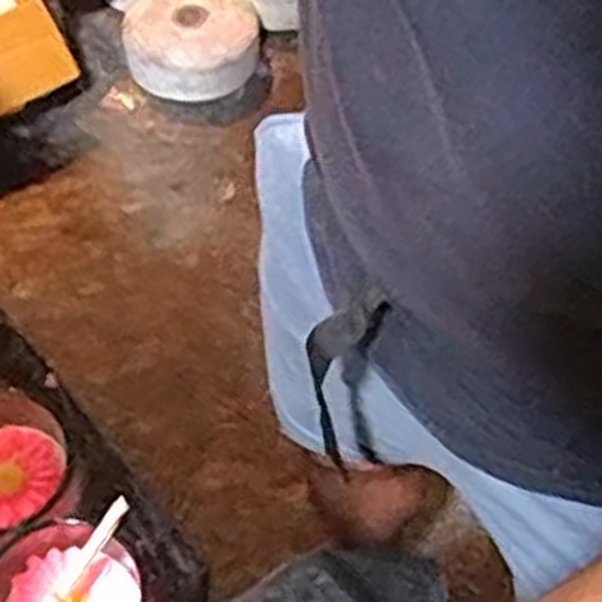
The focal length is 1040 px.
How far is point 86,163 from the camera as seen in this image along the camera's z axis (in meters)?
1.60

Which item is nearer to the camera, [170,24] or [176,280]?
[176,280]

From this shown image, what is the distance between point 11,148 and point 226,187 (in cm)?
33.6

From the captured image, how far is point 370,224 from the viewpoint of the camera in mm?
386

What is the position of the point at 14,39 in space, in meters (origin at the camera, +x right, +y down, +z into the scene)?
(-0.413, -0.375, 1.539)

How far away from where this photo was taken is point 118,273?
58.27 inches

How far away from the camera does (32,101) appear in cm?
161.6

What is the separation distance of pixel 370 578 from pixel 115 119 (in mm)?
1222

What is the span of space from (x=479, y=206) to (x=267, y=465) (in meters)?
1.06

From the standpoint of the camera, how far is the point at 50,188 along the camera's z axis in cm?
157.0

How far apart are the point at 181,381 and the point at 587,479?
0.91 metres

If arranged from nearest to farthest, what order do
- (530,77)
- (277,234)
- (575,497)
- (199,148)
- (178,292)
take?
1. (530,77)
2. (575,497)
3. (277,234)
4. (178,292)
5. (199,148)

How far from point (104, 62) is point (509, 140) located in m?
1.45

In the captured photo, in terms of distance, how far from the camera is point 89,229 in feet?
5.02

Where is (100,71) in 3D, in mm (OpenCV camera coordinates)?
(-317, -361, 1679)

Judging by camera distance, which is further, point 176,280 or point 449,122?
point 176,280

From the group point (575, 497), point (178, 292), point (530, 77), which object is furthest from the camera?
point (178, 292)

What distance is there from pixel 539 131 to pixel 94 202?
130.6cm

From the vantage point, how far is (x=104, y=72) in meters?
1.68

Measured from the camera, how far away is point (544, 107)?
308 mm

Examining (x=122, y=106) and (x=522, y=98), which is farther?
(x=122, y=106)

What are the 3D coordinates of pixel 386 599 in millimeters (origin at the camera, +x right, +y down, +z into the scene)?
(45, 160, 548)

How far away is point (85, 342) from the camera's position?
1.41 m
